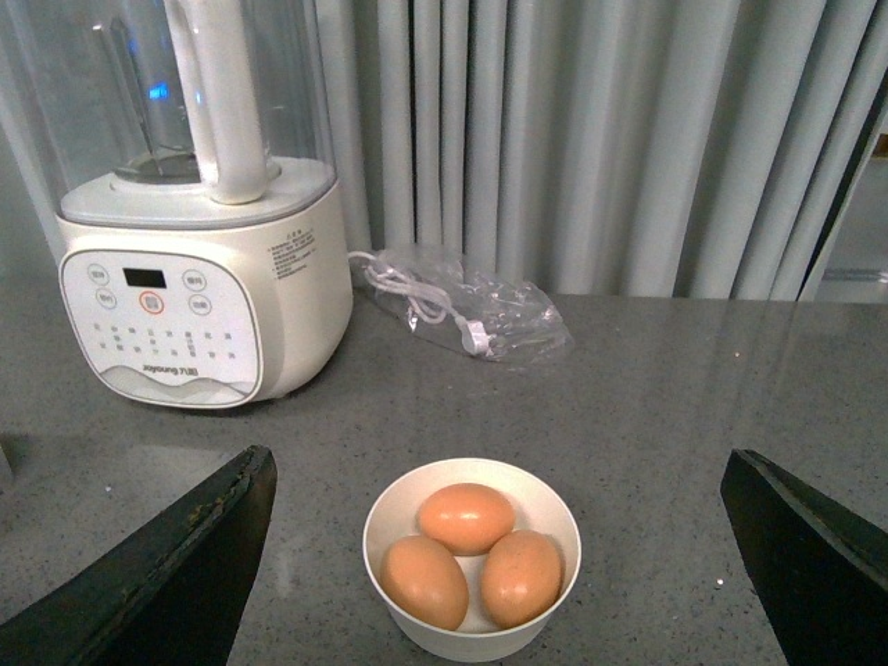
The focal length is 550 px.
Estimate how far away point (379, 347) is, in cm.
55.9
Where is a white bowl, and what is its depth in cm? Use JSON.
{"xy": [479, 641], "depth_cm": 26.0}
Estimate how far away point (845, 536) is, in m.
0.075
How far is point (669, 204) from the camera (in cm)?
62.8
